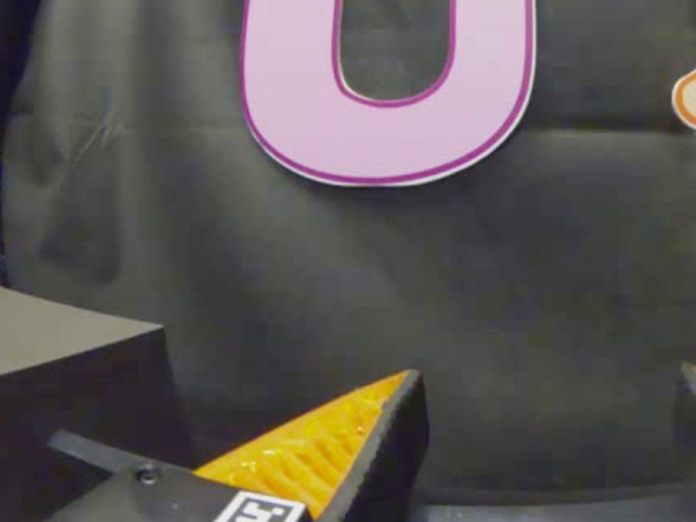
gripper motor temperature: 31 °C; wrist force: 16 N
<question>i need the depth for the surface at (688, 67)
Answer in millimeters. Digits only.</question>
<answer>321</answer>
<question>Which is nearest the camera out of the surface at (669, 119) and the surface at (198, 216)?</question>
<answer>surface at (669, 119)</answer>
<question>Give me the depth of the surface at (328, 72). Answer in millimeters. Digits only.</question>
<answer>422</answer>
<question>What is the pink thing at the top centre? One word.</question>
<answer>Letter</answer>
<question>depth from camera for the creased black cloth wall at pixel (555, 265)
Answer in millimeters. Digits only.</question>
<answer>383</answer>
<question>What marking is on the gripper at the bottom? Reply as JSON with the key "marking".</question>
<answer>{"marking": "black-and-white square-patterned tag"}</answer>
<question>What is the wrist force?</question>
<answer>16 N</answer>
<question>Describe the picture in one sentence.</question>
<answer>A gripper with an orange-yellow, black-edged finger and a black-and-white marker is in front of dark, creased fabric with a pink, purple-edged letter-like shape on it.</answer>
